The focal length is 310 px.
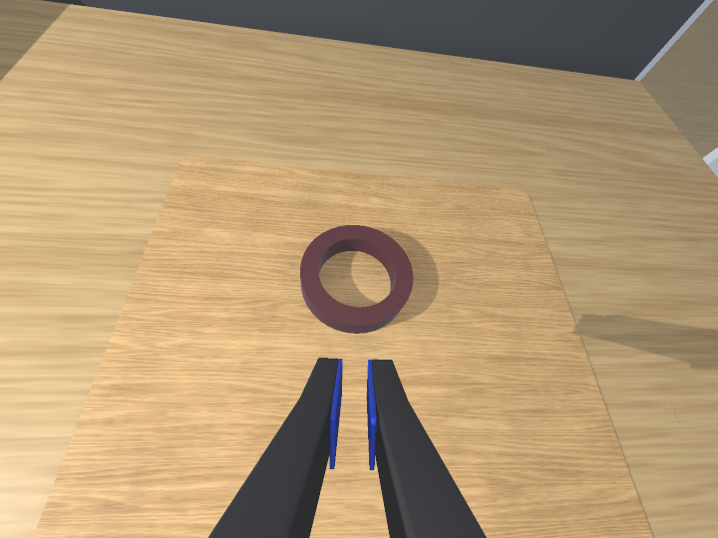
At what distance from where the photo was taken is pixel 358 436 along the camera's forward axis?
25.4 cm

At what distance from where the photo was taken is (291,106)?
0.451 metres

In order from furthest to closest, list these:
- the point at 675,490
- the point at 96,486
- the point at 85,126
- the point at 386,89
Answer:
the point at 386,89 > the point at 85,126 > the point at 675,490 > the point at 96,486

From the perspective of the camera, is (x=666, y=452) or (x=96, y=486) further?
(x=666, y=452)

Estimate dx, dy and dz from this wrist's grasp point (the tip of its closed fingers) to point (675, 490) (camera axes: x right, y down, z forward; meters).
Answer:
(0.275, 0.149, 0.146)

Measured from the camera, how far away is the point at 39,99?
390 mm

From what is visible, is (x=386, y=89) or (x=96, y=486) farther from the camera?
(x=386, y=89)

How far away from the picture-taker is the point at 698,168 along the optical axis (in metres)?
0.514

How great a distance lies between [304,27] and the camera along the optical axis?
56.0cm

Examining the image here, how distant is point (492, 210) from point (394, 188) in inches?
5.08

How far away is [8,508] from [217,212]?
0.271m

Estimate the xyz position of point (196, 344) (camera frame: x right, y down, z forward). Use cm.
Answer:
(-14.2, 6.6, 27.2)

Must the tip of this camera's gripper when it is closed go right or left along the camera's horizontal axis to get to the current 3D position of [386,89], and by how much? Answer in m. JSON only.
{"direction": "right", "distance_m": 0.046}

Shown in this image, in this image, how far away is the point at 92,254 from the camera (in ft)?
0.987

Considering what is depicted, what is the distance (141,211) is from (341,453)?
0.313 meters

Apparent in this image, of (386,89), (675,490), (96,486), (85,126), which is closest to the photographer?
(96,486)

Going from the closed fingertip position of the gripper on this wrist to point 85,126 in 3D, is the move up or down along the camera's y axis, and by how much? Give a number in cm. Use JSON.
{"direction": "up", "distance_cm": 21.7}

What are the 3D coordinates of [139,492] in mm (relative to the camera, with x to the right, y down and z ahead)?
(-154, 157, 218)

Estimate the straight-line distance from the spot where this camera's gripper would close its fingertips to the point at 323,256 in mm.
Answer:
200

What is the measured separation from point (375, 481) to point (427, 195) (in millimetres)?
311

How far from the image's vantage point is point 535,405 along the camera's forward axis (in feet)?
0.936

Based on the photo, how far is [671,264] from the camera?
399 mm

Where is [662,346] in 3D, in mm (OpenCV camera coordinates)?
(329, 84, 338)

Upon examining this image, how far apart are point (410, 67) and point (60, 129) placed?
515mm

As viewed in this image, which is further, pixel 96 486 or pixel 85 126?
pixel 85 126

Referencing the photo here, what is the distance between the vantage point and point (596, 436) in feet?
0.916

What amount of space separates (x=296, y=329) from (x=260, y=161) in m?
0.224
